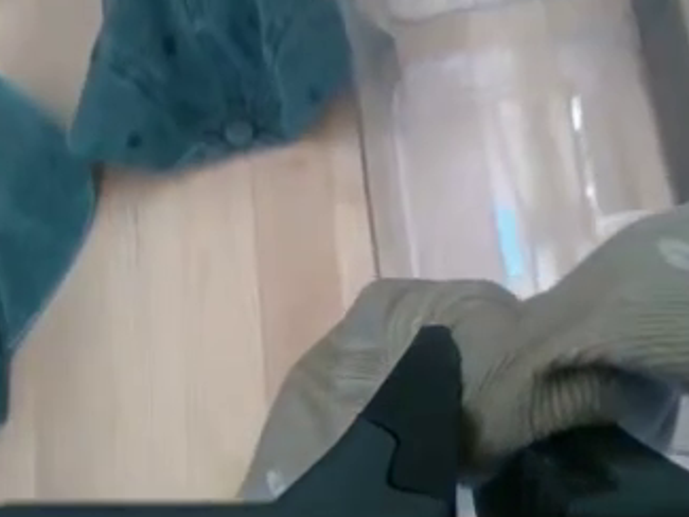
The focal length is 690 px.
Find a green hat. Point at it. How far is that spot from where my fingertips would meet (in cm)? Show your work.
Where the fingertips would meet: at (443, 368), depth: about 10.9 cm
Green hat: at (217, 73), depth: about 41.1 cm
Forward = object depth - fingertip depth = 41.1 - 10.9 = 30.2 cm
Right of the fingertips: about -10.5 cm
Down from the fingertips: about -12.4 cm
Straight-line distance = sqrt(forward^2 + right^2 + down^2) = sqrt(30.2^2 + (-10.5)^2 + (-12.4)^2) = 34.3 cm
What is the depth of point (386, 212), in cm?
40.2
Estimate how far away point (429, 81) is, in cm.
41.7
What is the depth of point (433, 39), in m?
0.42
